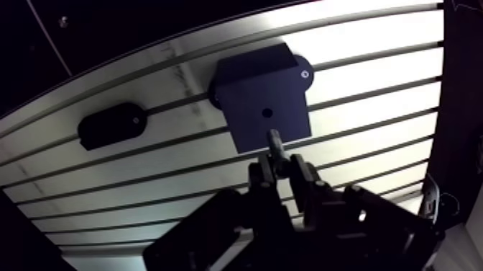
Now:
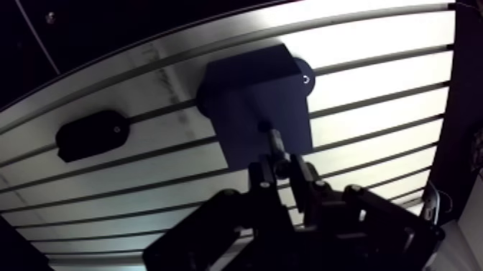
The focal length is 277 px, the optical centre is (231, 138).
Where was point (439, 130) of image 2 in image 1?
[434, 123]
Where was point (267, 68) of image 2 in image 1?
[270, 63]
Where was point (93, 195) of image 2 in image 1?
[109, 185]
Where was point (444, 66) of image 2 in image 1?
[435, 62]
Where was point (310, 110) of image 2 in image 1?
[309, 103]
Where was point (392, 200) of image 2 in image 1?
[390, 192]
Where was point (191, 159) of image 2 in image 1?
[203, 148]
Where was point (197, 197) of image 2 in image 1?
[208, 186]
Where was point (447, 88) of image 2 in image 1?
[439, 82]
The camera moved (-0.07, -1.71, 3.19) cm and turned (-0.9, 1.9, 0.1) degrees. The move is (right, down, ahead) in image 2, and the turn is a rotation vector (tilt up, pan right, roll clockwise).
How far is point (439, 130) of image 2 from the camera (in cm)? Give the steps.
In image 1: (434, 123)
Lens distortion: too large to triangulate
Depth by eye ≈ 30.8 cm
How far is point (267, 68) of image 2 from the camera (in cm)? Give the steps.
In image 1: (270, 63)
Lens distortion: small
Corrected for the turn = (270, 63) rotated by (0.9, -1.9, -0.1) degrees = (261, 59)
Parallax in y = 59 - 68 = -9 px, too small to triangulate
Depth by eye ≈ 20.7 cm
